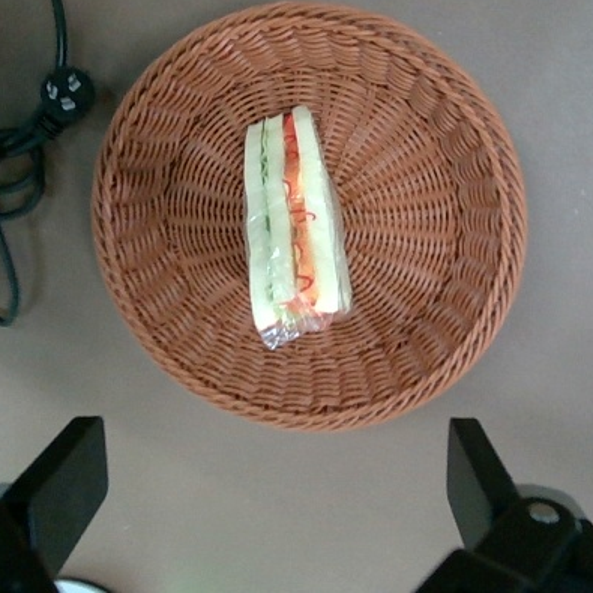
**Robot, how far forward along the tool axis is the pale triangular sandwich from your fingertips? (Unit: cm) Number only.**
19.1

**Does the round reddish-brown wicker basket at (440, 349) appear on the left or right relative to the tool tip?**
right

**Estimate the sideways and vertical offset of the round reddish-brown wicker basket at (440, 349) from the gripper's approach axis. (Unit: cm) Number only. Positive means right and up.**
9.5, -6.5

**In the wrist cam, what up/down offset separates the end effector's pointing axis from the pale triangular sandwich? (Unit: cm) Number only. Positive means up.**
2.8

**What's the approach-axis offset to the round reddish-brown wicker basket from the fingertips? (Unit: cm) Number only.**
23.9

